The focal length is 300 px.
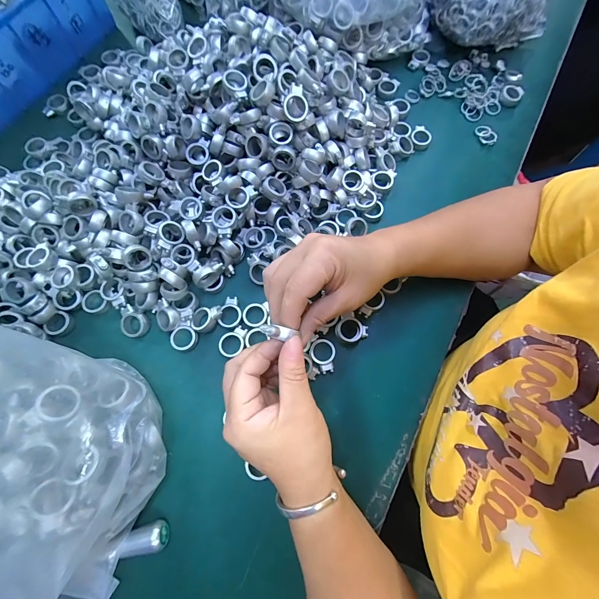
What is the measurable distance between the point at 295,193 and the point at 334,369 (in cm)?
19.8

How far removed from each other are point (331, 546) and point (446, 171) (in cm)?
39.7

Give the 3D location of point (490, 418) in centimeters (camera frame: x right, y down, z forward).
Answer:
(14.0, 8.7, 21.3)

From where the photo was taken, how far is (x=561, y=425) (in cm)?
17.8

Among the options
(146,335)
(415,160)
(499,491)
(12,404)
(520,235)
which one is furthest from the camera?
(415,160)

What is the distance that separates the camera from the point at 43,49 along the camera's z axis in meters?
0.405

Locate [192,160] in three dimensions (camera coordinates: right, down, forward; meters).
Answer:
(-0.122, -0.160, 0.352)

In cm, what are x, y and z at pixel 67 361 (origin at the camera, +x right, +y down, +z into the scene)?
(-17.8, 4.8, 24.1)

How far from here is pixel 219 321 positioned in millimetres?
318

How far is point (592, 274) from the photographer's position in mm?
195

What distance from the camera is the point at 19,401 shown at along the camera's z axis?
8.74 inches

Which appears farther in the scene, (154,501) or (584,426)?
(154,501)

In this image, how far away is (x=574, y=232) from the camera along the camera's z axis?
22.3 centimetres

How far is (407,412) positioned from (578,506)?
15.1 centimetres

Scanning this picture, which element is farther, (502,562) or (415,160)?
(415,160)

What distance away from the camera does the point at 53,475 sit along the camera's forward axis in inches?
8.45

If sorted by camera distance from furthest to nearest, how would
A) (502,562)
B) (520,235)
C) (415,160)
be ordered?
1. (415,160)
2. (520,235)
3. (502,562)

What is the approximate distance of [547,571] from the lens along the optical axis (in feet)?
0.454

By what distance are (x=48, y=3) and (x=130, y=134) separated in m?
0.216

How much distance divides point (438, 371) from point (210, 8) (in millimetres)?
593

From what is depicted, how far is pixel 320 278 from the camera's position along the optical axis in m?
0.219

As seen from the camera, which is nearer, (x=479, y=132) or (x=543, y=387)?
(x=543, y=387)

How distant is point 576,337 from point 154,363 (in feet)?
1.168
